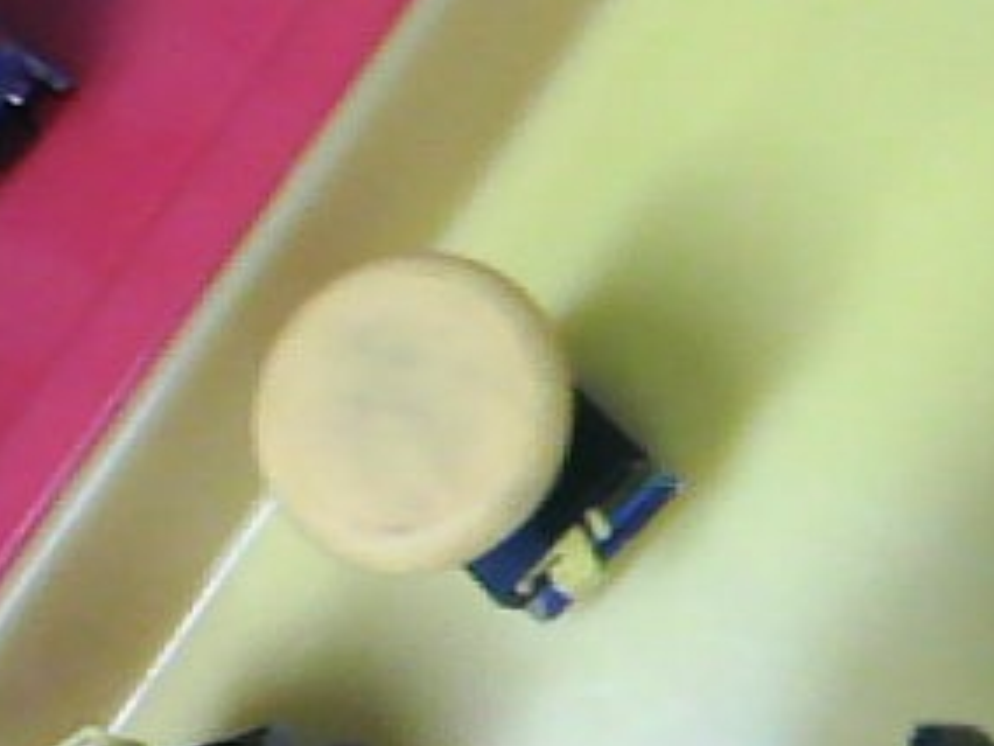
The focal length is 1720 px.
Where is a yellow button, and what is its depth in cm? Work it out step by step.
Position in the image: (411, 418)
Endpoints: (301, 525), (526, 299)
Span in the image = √((526 - 301)² + (525 - 299)²) = 319 px
True span ≈ 3.7 cm
Depth = focal length × true span / span in the image = 1720 × 3.7 / 319 = 19.9 cm
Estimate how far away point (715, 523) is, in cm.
26.7
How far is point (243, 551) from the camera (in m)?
0.282
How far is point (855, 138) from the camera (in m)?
0.274
